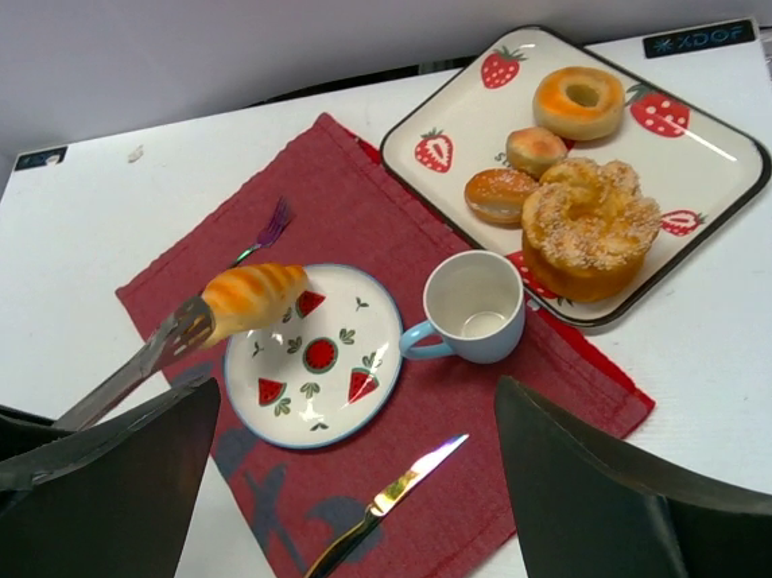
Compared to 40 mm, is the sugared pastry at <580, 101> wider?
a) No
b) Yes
b)

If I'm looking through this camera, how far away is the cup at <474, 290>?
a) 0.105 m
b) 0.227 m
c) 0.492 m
c)

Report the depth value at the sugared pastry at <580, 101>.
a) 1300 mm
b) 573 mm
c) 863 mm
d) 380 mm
b)

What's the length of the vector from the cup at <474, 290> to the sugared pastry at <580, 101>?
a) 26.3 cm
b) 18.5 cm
a)

